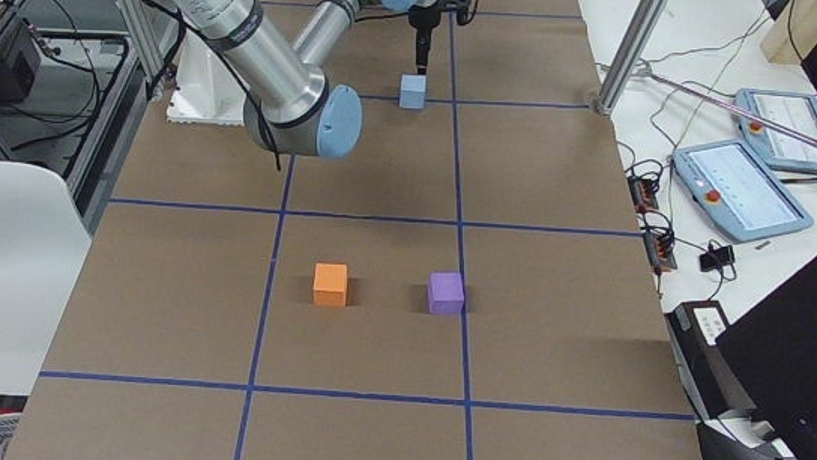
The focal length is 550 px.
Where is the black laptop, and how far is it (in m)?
(783, 352), 0.876 m
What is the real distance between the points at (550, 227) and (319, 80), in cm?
65.4
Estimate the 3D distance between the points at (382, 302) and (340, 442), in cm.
28.3
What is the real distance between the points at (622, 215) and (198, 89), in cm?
108.4
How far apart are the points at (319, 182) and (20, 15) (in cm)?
125.3
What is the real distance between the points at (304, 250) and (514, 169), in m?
0.54
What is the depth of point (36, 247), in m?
1.62
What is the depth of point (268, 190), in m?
1.29
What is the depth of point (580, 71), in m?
1.53
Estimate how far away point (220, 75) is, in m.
1.37
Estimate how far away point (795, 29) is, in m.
1.64
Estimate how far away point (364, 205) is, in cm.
126.1
